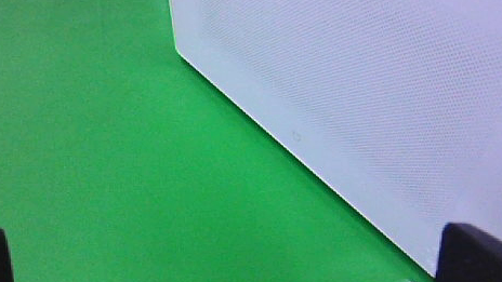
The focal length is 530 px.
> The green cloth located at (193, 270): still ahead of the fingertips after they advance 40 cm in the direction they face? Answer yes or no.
no
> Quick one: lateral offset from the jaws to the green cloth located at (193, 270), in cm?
2.1 cm to the left
